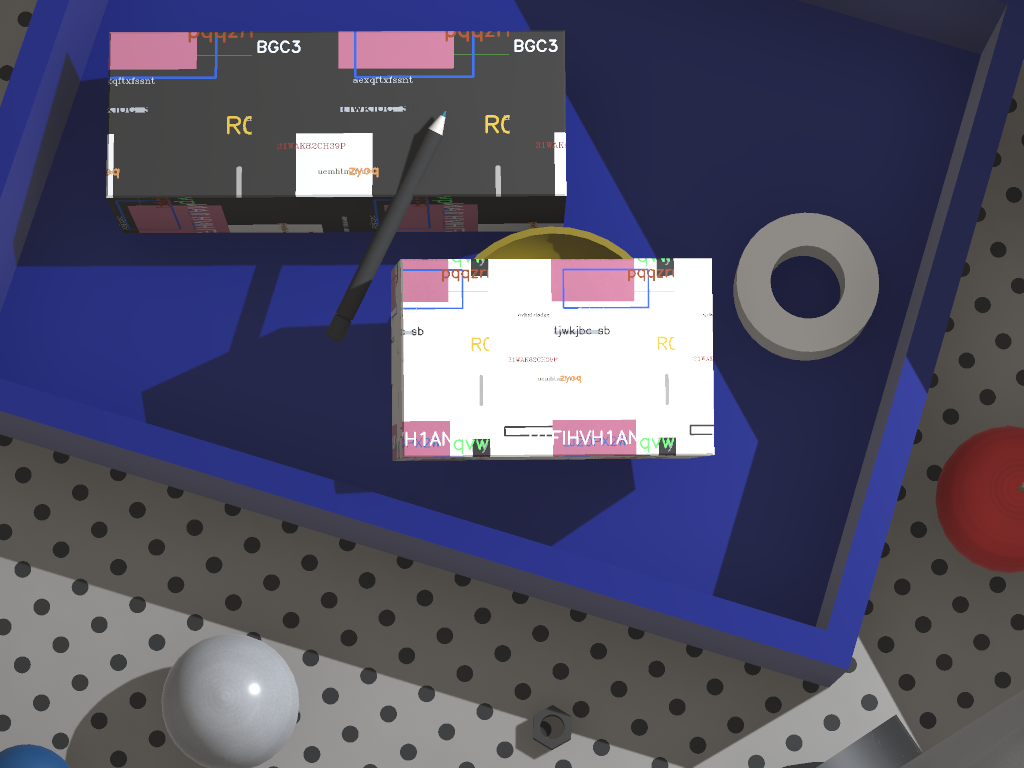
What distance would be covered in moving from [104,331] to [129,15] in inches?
5.61

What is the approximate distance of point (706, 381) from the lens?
1265mm

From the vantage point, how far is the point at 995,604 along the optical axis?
1345 mm

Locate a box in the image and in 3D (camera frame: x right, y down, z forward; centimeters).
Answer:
(334, 130), at (-7.4, -10.6, 131.5)

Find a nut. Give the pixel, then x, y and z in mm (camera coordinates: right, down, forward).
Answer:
(555, 713), at (18, 139, 1327)

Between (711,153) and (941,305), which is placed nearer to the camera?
(941,305)

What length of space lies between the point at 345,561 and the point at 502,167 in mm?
182

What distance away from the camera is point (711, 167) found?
137.8cm

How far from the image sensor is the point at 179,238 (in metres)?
1.370

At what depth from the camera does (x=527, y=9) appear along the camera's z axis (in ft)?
4.564

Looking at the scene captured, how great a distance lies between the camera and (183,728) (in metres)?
1.286

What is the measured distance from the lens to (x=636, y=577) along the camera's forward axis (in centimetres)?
127.1

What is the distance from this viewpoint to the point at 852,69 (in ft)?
4.550

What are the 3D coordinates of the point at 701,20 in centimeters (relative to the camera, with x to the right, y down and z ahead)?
(8.4, -16.0, 139.1)

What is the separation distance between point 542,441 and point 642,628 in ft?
0.393

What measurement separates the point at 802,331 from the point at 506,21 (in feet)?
0.630

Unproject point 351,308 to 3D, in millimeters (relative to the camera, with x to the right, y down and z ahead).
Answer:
(-67, -31, 1310)
